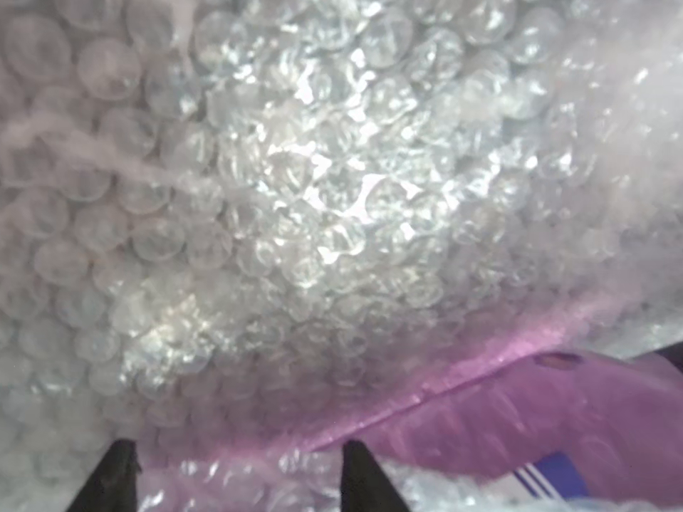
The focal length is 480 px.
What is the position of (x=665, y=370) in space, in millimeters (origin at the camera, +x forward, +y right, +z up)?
(140, 76, -24)

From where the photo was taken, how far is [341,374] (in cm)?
13.9

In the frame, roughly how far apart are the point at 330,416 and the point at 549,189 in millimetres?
81

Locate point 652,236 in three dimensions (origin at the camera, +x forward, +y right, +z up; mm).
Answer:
(160, 85, 7)

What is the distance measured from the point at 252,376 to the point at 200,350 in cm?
1.7

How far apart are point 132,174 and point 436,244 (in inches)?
2.97

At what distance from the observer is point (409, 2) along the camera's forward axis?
91 mm

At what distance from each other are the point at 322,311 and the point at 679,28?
101 millimetres

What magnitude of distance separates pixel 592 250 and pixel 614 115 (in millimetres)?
38

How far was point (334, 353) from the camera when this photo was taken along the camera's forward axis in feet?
0.438

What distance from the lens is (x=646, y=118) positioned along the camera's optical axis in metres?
0.133

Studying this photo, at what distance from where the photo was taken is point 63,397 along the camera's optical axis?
0.105m

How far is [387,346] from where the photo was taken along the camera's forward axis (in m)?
0.140

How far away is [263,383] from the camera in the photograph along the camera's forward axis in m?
0.128

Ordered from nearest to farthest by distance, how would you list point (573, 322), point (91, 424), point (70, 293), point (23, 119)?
point (23, 119) → point (70, 293) → point (91, 424) → point (573, 322)

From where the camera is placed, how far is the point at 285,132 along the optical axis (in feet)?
0.308

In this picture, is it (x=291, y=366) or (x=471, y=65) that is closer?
(x=471, y=65)

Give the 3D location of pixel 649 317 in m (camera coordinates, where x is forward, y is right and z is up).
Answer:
(0.182, 0.095, -0.017)

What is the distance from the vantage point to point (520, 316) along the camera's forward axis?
0.156 meters

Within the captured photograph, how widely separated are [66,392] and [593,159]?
5.43 inches

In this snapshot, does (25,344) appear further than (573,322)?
No

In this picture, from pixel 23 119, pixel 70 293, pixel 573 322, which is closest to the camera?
pixel 23 119
